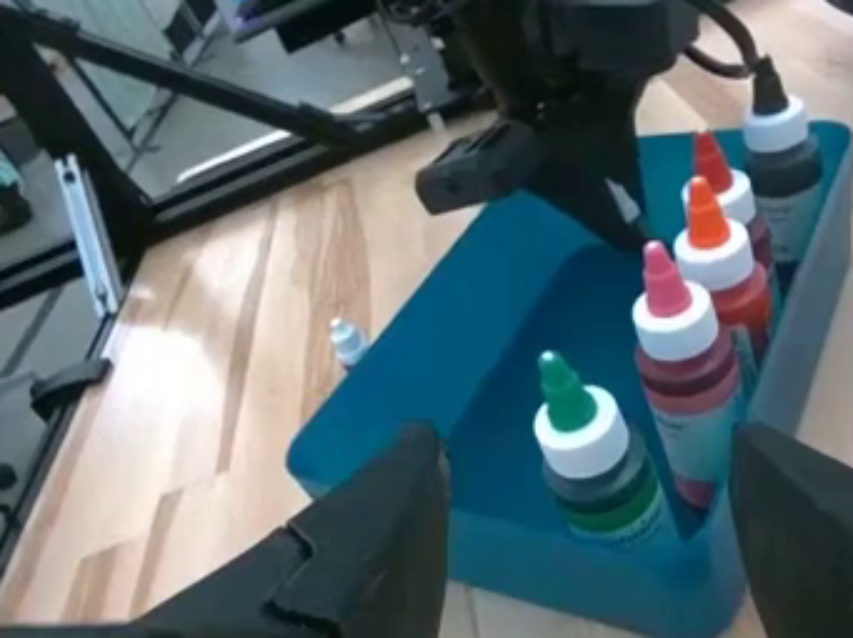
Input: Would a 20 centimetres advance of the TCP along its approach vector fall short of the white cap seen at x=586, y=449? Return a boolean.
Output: False
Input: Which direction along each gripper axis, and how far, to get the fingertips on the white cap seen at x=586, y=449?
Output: 1.1 centimetres to the right / 6.9 centimetres down / 12.1 centimetres forward
